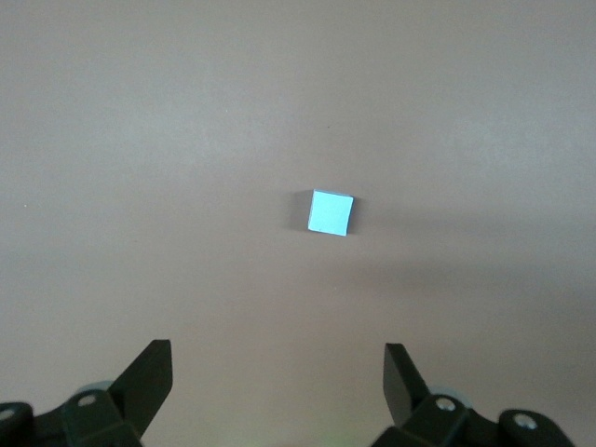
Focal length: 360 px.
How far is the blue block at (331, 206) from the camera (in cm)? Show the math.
Physical span ~ 6.2 cm
Edge pixels: (327, 233), (334, 192)
Span in the image = sqrt((334 - 327)**2 + (233 - 192)**2) = 42 px
Depth = focal length * physical span / span in the image = 360 * 6.2 / 42 = 53.1 cm
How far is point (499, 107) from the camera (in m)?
0.57
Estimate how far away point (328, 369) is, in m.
0.65
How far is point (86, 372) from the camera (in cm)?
66.3
